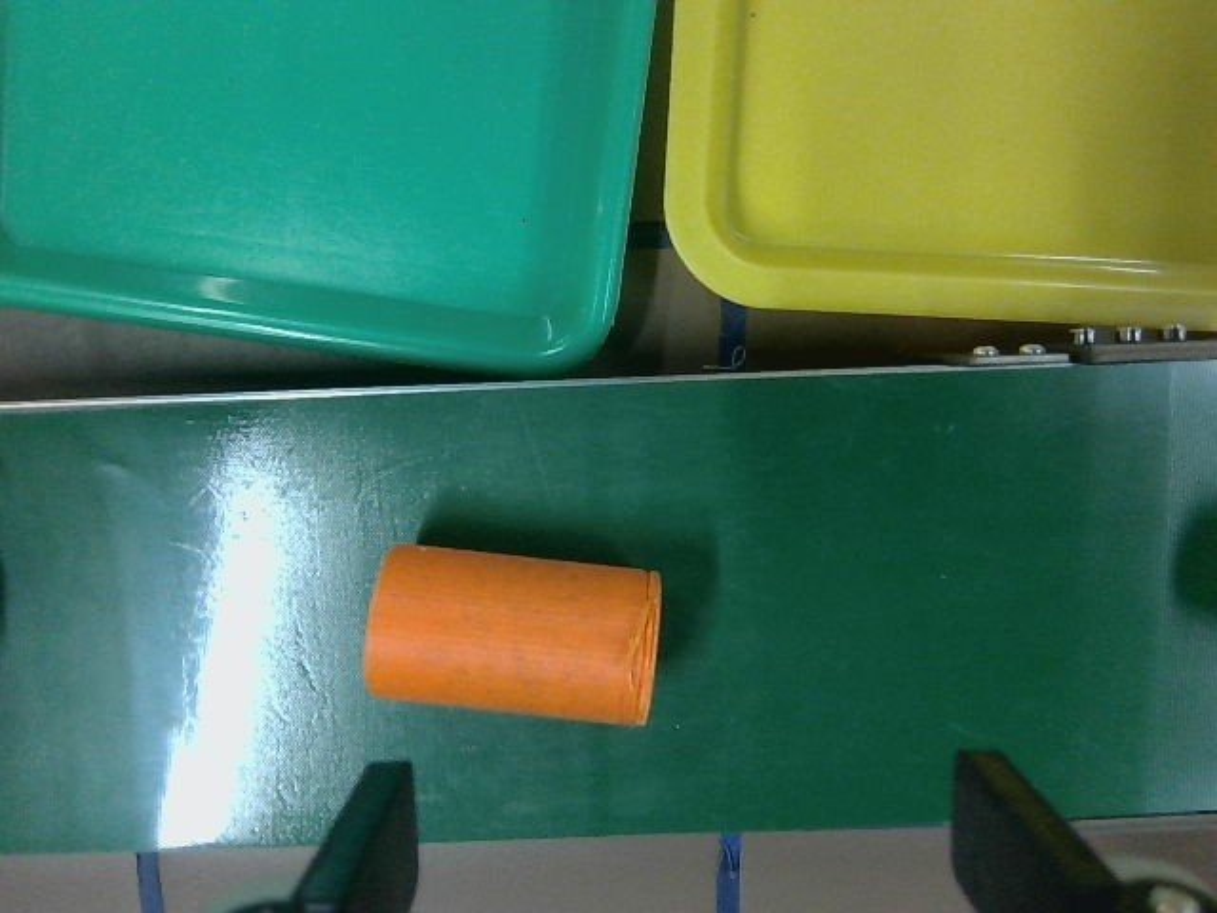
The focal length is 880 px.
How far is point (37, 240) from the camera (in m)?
0.325
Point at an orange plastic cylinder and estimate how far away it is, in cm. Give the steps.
Location: (470, 628)
Edges: (370, 618), (657, 649)
Size in pixels = sqrt((657 - 370)**2 + (649 - 618)**2) = 289 px
Real size ~ 8.2 cm
Distance from the camera = focal length * real size / size in pixels = 880 * 8.2 / 289 = 25.0 cm
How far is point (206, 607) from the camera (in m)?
0.277
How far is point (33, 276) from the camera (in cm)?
30.8
